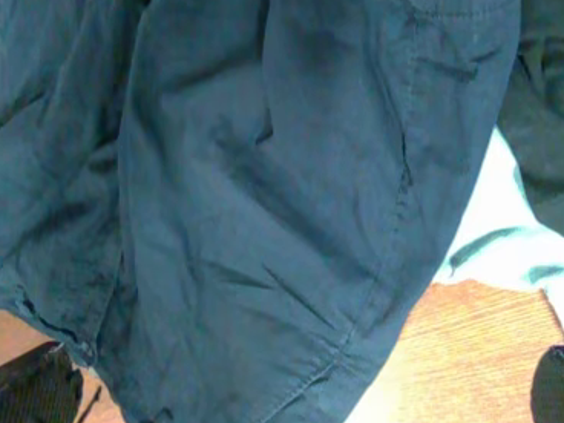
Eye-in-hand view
the shorts at 264,175 offset from gripper (L/R): 1.1in left
